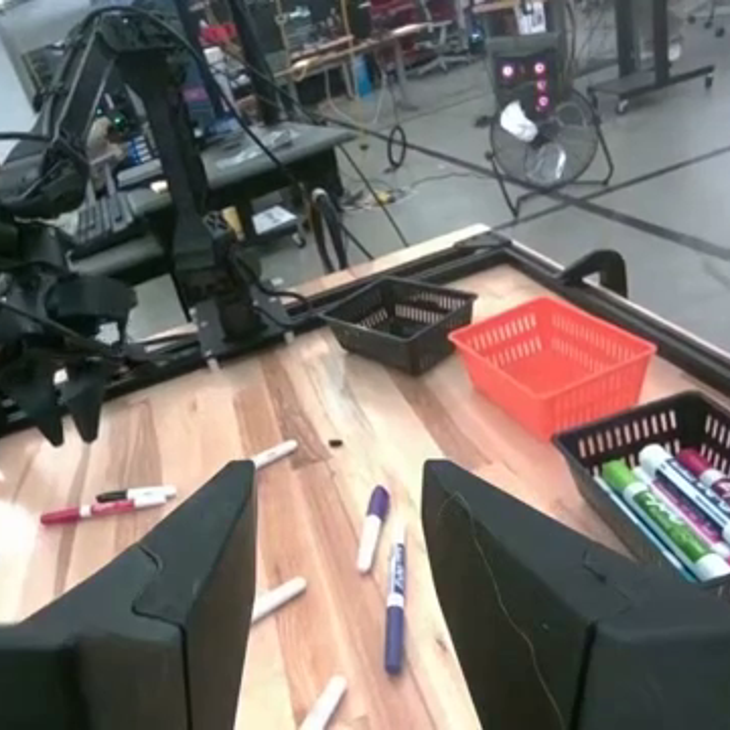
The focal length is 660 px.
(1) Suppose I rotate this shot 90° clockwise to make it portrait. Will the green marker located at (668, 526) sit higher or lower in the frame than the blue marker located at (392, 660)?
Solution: Lower.
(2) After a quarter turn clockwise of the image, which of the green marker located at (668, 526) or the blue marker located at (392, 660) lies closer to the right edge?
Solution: The green marker.
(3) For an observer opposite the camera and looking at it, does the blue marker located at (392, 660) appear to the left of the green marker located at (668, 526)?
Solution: No.
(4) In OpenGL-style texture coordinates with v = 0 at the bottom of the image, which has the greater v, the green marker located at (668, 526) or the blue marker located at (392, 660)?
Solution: The green marker.
